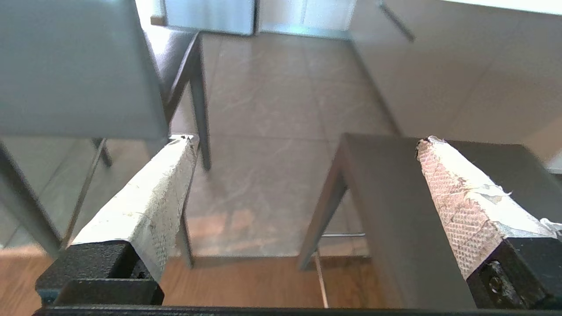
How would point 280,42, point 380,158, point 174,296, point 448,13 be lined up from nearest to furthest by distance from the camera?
point 380,158, point 174,296, point 448,13, point 280,42

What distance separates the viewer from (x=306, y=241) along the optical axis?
2.712 ft

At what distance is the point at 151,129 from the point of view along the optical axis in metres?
0.496

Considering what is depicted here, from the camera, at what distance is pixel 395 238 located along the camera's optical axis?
0.401 metres

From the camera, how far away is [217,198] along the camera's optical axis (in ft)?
3.588

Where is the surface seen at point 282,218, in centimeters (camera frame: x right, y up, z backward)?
(0.0, -21.1, -106.7)

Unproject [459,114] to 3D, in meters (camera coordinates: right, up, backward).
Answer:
(0.634, 0.171, -1.006)

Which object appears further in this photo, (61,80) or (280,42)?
(280,42)

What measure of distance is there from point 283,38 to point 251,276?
71.03 inches

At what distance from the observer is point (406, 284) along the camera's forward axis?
35.5 cm

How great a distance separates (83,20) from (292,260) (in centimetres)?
83.9

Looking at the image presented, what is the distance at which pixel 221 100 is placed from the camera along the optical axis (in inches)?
60.38

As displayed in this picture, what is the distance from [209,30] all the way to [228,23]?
0.155m

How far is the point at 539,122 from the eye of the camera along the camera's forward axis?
2.376ft

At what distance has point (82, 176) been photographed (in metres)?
1.073

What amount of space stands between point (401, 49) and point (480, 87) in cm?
60.4

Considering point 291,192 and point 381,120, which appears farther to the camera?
point 381,120

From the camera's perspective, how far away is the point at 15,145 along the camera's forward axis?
876 mm

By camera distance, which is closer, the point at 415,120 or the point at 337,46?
the point at 415,120

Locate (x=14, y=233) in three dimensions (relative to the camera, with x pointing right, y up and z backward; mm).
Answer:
(-844, -225, -886)

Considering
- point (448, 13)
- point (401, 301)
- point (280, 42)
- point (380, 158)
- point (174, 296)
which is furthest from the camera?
point (280, 42)

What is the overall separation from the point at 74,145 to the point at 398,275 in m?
1.316

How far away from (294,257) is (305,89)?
1.075 metres
